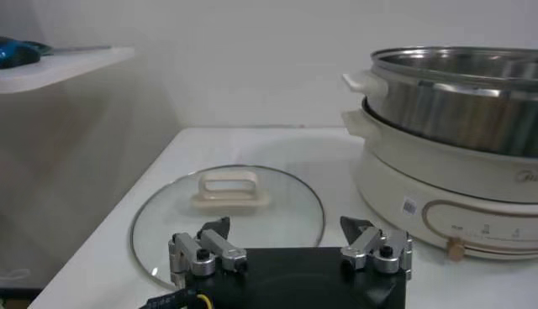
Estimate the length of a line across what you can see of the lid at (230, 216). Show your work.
Real size ~ 28.4 cm
Opposite edges: (130, 246), (313, 192)
Size in the image = sqrt((313 - 130)**2 + (246 - 192)**2) = 191 px
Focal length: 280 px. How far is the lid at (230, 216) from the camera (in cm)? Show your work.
Distance from the camera = focal length * real size / size in the image = 280 * 28.4 / 191 = 41.6 cm
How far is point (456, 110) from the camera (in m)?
0.27
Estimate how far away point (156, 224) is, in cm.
40.4
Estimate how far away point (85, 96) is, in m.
0.72
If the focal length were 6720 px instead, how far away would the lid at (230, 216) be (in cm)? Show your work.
Distance from the camera = focal length * real size / size in the image = 6720 * 28.4 / 191 = 999.2 cm
